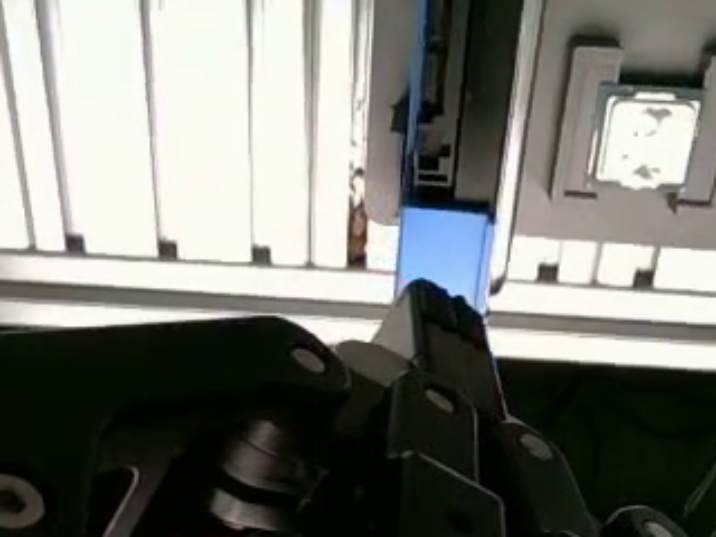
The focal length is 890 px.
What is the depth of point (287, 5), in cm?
31.8
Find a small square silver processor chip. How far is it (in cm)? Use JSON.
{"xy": [645, 126], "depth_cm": 31.3}
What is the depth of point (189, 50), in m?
0.33
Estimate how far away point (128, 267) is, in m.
0.37
